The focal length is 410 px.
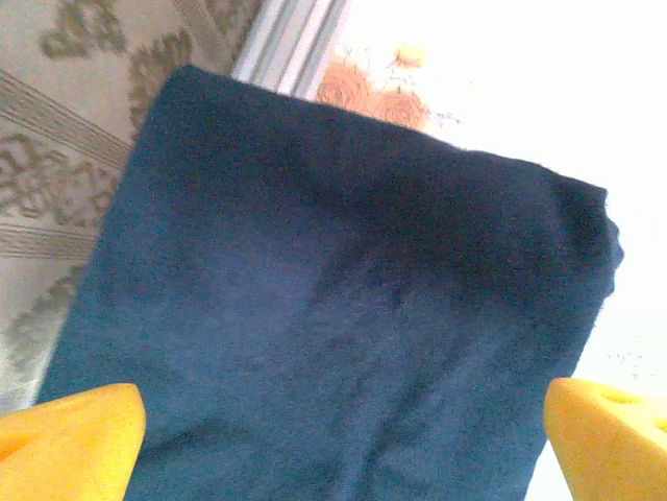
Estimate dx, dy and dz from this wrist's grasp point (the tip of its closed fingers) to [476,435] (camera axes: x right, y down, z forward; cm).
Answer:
(5.6, 4.2, 7.3)

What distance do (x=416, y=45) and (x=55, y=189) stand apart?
21.2 centimetres

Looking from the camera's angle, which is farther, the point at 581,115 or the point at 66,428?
the point at 581,115

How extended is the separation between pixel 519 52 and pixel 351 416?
23.4cm

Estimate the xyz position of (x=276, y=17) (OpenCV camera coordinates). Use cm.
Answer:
(-3.8, -14.7, 25.4)

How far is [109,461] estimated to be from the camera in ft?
0.268

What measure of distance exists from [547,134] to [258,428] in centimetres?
23.2

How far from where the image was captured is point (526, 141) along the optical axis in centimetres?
24.8

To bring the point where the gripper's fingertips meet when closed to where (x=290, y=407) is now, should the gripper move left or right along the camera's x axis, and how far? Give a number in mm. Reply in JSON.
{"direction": "left", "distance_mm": 22}

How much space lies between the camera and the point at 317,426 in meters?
0.172

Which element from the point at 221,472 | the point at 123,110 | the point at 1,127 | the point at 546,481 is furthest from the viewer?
the point at 546,481

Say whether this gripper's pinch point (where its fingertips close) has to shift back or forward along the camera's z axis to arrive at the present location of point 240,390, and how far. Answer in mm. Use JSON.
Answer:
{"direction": "forward", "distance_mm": 78}

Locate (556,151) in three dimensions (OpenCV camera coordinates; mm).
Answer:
(135, -61, 248)

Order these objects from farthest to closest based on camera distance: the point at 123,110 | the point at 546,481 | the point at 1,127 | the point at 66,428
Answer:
the point at 546,481, the point at 123,110, the point at 1,127, the point at 66,428

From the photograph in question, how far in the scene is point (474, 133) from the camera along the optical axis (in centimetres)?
24.7

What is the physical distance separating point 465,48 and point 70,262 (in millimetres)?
256

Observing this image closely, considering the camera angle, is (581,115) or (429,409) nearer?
(429,409)

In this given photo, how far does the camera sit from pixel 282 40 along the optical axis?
0.250m

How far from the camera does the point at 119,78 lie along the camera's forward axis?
18.7cm

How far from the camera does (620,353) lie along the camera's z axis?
0.244m

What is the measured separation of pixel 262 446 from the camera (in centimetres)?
17.3

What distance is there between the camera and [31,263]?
18.1 cm

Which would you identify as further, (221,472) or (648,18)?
(648,18)

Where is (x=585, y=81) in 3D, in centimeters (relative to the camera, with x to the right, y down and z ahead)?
(15.4, -10.5, 24.9)

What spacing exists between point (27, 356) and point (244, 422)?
0.404ft

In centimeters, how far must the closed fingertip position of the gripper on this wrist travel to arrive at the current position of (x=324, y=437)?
9.0

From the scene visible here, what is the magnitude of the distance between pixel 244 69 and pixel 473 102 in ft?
0.478
